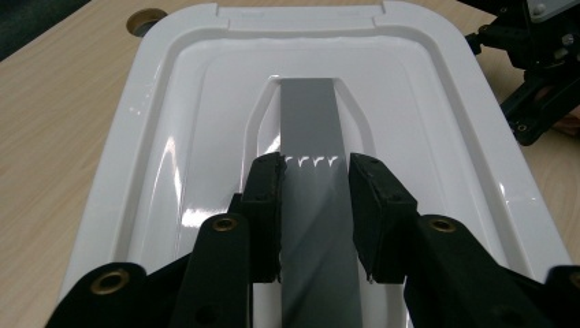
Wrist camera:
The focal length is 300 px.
Query: Identify whichever of pixel (473,48) and pixel (412,272) lies farther from the camera.
[a] pixel (473,48)
[b] pixel (412,272)
Result: [a]
Query: How far away does pixel (21,145) sit from the point where this was shot?
[a] 27.2 centimeters
[b] 6.6 centimeters
[c] 10.6 centimeters
[d] 17.0 centimeters
Result: [a]
Query: What's the range from the camera to pixel (40,58)?
[a] 31.7 centimeters
[b] 15.4 centimeters
Result: [a]
Query: how far away is pixel (541,77) from the camera in this shot
[a] 12.2 centimeters
[b] 24.2 centimeters
[c] 6.1 centimeters
[d] 48.0 centimeters
Result: [b]
